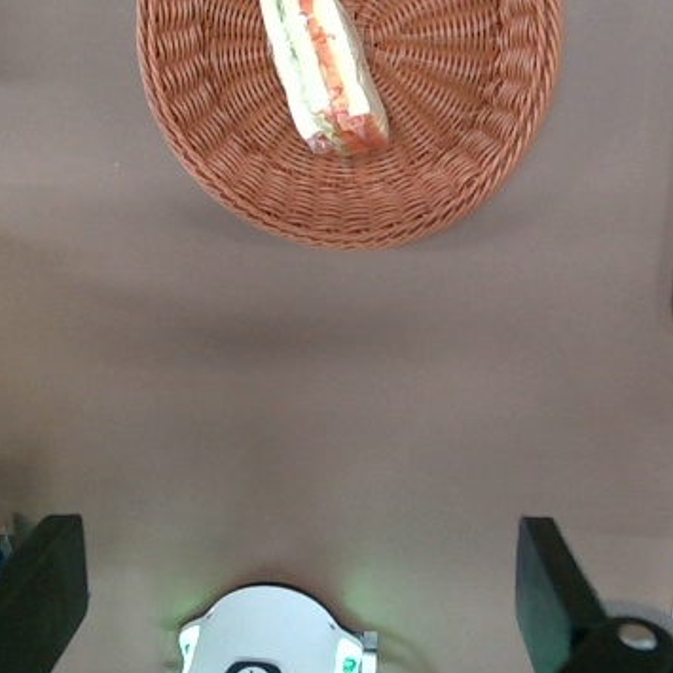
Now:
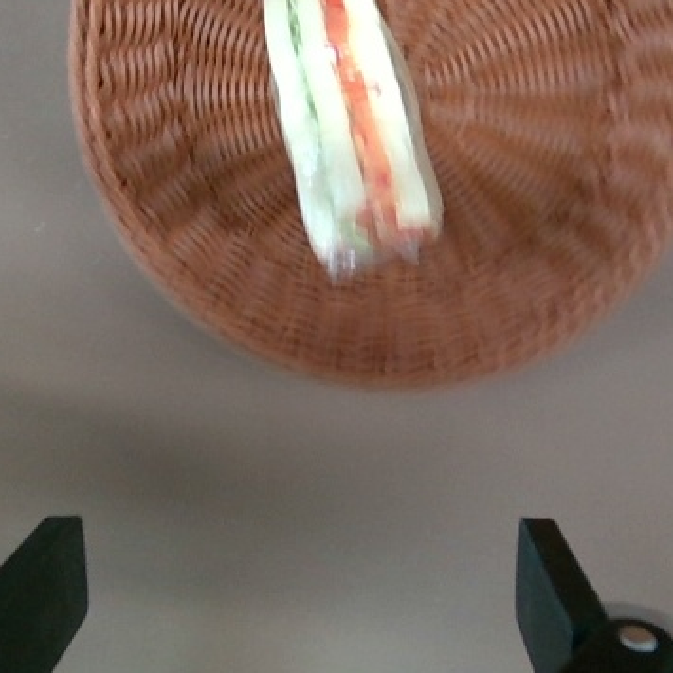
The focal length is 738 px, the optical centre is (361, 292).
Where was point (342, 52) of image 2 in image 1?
[309, 16]
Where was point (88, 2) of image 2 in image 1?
[147, 1]
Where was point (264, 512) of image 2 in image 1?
[288, 364]
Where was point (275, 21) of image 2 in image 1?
[267, 3]
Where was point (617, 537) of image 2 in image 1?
[545, 359]
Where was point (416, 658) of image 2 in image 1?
[410, 471]
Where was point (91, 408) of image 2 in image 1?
[159, 295]
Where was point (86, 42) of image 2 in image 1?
[147, 27]
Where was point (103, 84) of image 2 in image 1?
[159, 54]
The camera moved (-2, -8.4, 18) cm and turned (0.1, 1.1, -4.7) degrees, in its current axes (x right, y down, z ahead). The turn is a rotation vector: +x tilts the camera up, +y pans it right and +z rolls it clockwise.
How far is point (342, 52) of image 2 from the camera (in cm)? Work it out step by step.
In image 1: (309, 16)
Lens distortion: small
Without the rotation = (309, 16) rotated by (-0.1, -1.1, 4.7) degrees = (318, 13)
Parallax in y = 13 - 52 = -39 px
Pixels from centre = 13 - 292 = -279 px
Depth = (focal length * move down - pixels from centre * move ahead) / parallax = (738 * (-8.4) - (-279) * 18) / (-39) = (-6199.2 - (-5022)) / (-39) = -1177.2 / (-39) = 30.2 cm
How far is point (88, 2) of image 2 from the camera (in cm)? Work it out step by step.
In image 1: (147, 1)
Lens distortion: small
Without the rotation = (147, 1) rotated by (-0.1, -1.1, 4.7) degrees = (156, -16)
Parallax in x = 156 - 88 = 68 px
Pixels from centre = 156 - 361 = -205 px
Depth = (focal length * move right - pixels from centre * move ahead) / parallax = (738 * (-2) - (-205) * 18) / 68 = (-1476 - (-3690)) / 68 = 2214 / 68 = 32.6 cm
